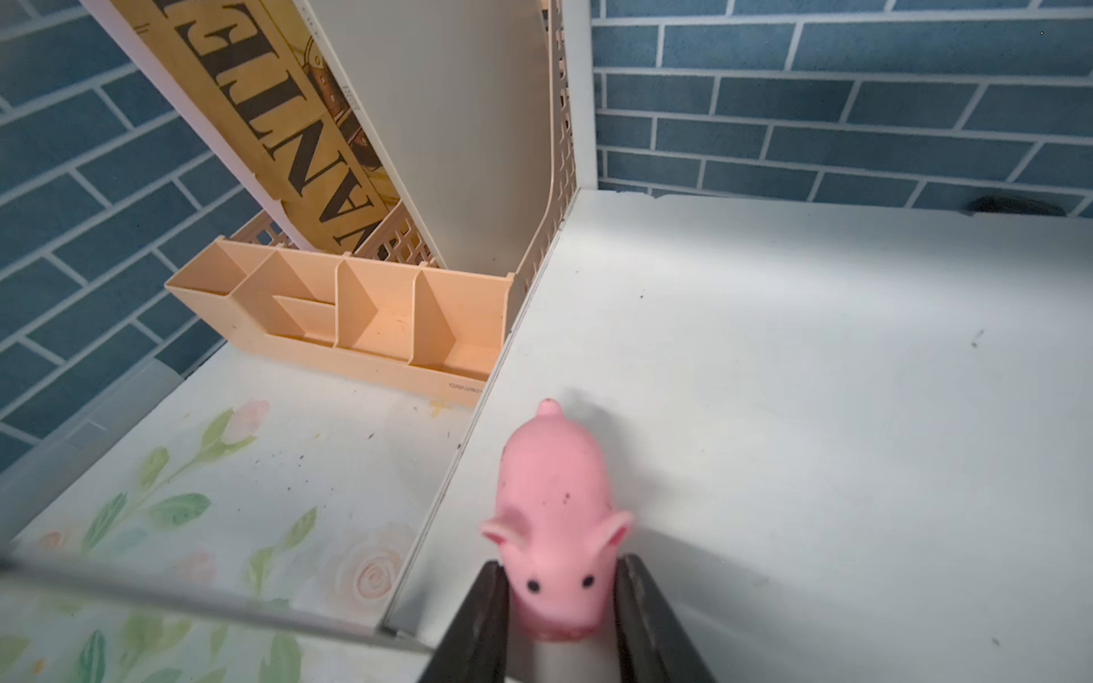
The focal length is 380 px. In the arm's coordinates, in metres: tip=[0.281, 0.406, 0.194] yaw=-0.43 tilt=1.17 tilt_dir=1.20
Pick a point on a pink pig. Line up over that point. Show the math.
Pink pig: at (553, 490)
Where the gripper would land: (553, 572)
Offset right in the picture ≈ 0.003 m
Offset up in the picture ≈ 0.009 m
Picture right, in the arm's axes = (cos(yaw), sin(yaw)) = (cos(-0.43), sin(-0.43)) = (0.909, -0.417)
Picture up, in the arm's axes = (-sin(yaw), cos(yaw)) = (0.417, 0.909)
Move = offset right × picture right + offset up × picture up = 0.003 × (0.909, -0.417) + 0.009 × (0.417, 0.909) = (0.006, 0.007) m
Goal = tip + move = (0.281, 0.406) + (0.006, 0.007) = (0.287, 0.413) m
Distance to move = √(0.006² + 0.007²) = 0.009 m
Lined up before moving (within 0.02 m)? 0.009 < 0.02, so yes
